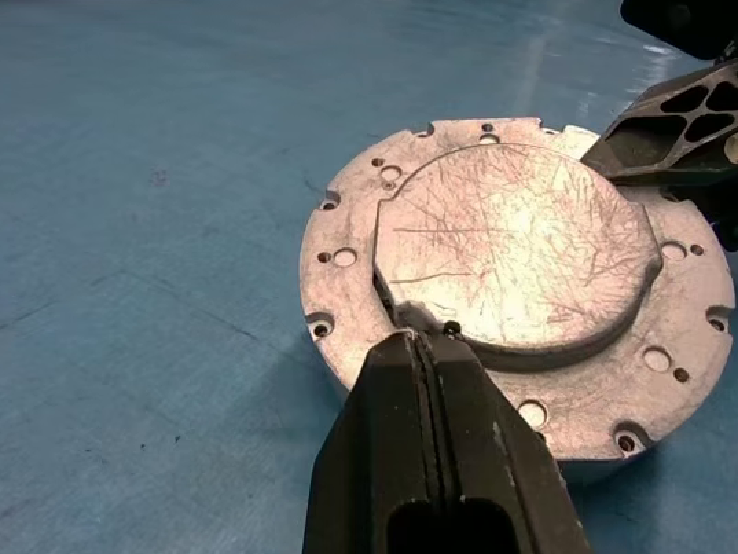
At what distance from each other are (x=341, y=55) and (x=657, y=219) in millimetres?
292

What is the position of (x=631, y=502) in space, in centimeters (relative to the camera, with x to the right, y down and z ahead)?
(5.8, 5.0, 11.8)

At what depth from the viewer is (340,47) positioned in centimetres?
38.2

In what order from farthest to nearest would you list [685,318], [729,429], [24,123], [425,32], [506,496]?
[425,32]
[24,123]
[729,429]
[685,318]
[506,496]

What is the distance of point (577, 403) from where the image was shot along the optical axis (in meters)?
0.10

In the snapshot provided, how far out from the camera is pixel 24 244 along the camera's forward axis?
17.2 cm

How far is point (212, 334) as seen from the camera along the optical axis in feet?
0.48

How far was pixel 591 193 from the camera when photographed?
11.8 cm

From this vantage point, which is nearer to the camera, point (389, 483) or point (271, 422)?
point (389, 483)

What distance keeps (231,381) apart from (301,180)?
4.32 inches

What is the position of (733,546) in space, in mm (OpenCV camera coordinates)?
(76, 57, 112)

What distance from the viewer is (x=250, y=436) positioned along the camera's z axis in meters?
0.12

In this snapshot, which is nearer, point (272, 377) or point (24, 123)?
point (272, 377)

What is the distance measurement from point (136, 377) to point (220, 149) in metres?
0.13

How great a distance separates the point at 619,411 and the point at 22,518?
115 mm

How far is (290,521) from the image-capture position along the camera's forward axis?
0.356 feet

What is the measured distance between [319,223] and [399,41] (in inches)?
12.96

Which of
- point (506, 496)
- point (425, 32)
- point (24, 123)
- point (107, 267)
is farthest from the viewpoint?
point (425, 32)

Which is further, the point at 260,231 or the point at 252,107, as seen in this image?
the point at 252,107

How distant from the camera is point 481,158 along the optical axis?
12.5 cm

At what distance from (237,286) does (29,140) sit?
0.14 meters

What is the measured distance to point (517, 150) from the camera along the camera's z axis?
12.5 centimetres

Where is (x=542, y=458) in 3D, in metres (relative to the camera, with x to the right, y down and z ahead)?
(0.021, 0.022, 0.066)
